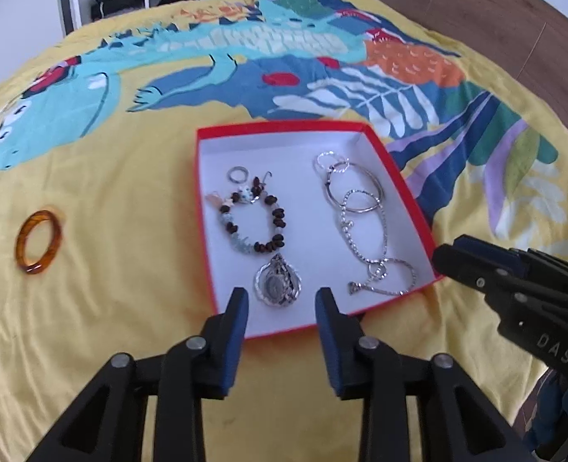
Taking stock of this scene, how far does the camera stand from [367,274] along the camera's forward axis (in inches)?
9.17

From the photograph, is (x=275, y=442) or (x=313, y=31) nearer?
(x=275, y=442)

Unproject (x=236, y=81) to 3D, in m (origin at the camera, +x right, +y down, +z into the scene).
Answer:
(-0.075, -0.236, 0.352)

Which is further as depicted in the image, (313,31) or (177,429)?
(313,31)

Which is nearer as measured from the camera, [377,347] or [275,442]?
[377,347]

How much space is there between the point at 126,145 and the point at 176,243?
6.22 inches

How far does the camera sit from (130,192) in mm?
232

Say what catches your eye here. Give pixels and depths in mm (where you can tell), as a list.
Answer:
- shallow red box (306, 224): 247 mm
- small ring (238, 174)
- amber bangle (39, 242)
- silver pendant (279, 284): 213 mm
- yellow bedspread (118, 196): 227 mm

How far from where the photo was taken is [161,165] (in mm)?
253

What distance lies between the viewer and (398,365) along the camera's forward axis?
0.214 ft

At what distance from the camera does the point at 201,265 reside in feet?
0.691

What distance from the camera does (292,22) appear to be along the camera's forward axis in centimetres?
59.7

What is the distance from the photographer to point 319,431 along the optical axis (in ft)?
0.507

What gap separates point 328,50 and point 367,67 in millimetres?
99

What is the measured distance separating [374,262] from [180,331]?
0.186 m

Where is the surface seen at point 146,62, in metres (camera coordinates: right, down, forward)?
(-0.271, -0.331, 0.372)

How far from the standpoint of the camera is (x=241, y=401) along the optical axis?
0.527 ft

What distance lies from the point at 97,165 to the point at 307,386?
319 millimetres
